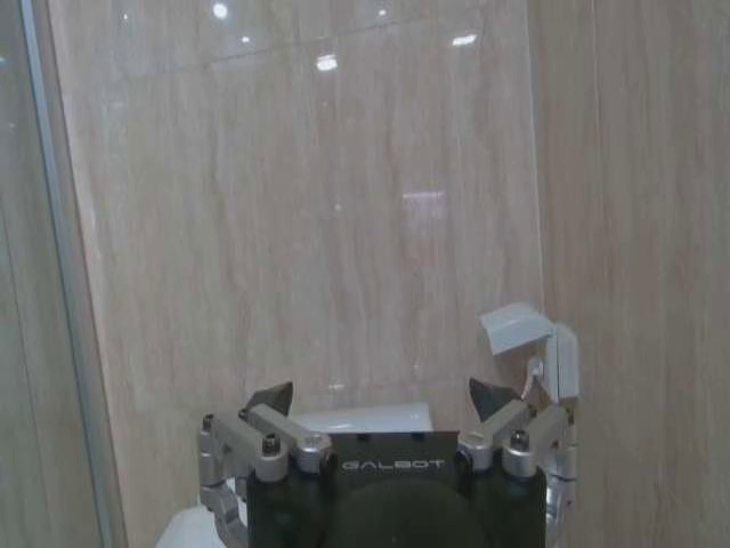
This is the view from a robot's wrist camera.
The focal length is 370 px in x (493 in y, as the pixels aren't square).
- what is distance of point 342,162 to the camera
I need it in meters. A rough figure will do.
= 0.80
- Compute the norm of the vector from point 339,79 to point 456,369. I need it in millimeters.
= 532
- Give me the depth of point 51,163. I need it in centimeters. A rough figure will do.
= 83
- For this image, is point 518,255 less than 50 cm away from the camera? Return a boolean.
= False
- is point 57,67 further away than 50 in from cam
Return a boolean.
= False
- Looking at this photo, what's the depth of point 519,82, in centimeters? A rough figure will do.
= 76
